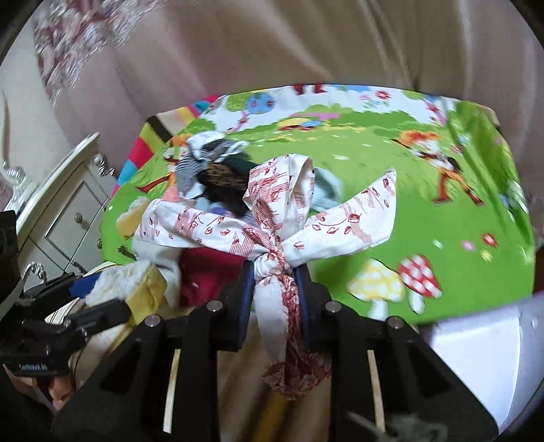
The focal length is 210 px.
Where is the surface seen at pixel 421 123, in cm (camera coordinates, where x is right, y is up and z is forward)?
(38.4, 23.2, 41.6)

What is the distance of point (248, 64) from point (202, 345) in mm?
689

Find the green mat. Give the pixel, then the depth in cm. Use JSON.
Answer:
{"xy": [425, 210], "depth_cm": 24.5}

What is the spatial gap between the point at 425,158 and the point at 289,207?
36.5cm

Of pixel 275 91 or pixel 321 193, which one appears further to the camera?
pixel 275 91

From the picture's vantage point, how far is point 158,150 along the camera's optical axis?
477 mm

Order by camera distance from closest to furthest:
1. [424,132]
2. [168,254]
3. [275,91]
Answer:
[168,254]
[424,132]
[275,91]

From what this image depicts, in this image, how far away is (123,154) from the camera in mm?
630

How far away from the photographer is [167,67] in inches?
19.91

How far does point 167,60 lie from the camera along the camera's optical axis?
1.602 ft

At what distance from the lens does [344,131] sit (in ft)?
1.462

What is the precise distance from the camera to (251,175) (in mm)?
126

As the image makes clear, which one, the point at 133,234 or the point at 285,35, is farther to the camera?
the point at 285,35

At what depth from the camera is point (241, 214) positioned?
28.2cm

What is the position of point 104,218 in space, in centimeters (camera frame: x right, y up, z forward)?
(-37.5, -1.5, 34.8)

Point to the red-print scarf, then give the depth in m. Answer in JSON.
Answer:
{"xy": [282, 221], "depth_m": 0.115}

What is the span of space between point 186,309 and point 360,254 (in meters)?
0.202

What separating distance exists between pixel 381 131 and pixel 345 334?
0.484m

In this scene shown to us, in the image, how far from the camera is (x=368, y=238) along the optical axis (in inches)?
4.22
